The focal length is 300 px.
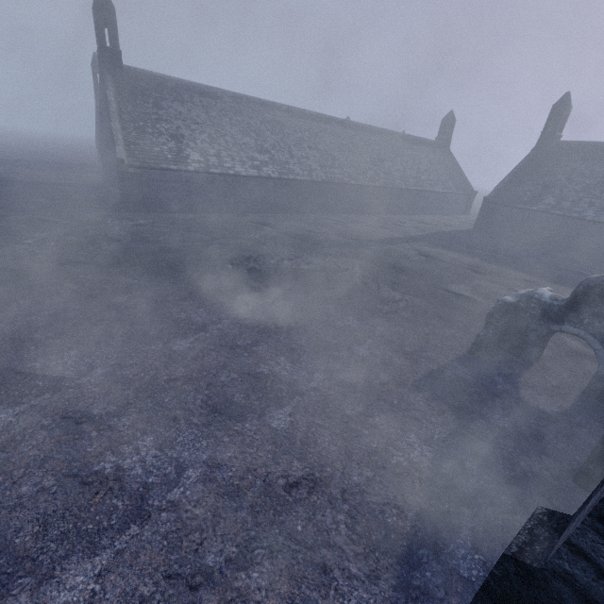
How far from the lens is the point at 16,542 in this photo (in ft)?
11.8

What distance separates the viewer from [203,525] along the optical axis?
3.99m

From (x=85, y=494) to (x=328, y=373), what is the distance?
15.8 feet

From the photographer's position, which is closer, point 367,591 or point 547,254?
point 367,591

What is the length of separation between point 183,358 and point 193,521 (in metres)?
3.69

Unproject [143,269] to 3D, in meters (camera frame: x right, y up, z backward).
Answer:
(-6.05, 1.25, -11.56)

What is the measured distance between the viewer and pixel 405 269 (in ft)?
51.3

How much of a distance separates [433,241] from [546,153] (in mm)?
18338

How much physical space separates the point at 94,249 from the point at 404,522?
1445 centimetres

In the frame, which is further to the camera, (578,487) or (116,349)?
(116,349)

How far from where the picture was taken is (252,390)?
6371mm

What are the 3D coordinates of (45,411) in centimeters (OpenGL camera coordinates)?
(-449, -193, -529)

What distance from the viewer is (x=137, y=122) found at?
20.7 meters

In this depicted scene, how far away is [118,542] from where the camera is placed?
372cm

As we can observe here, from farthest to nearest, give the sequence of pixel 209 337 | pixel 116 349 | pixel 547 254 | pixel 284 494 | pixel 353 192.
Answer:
pixel 353 192, pixel 547 254, pixel 209 337, pixel 116 349, pixel 284 494

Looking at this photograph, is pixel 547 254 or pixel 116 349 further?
pixel 547 254

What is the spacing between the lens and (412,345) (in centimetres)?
879

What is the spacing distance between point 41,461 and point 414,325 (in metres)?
9.53

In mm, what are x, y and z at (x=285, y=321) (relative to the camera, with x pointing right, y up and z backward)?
(-504, -590, -9211)

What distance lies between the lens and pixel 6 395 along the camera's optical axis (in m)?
5.50

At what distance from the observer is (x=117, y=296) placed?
936 centimetres

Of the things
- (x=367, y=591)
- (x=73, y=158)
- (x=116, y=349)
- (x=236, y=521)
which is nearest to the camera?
(x=367, y=591)

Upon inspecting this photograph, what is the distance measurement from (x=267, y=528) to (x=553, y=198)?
113 ft
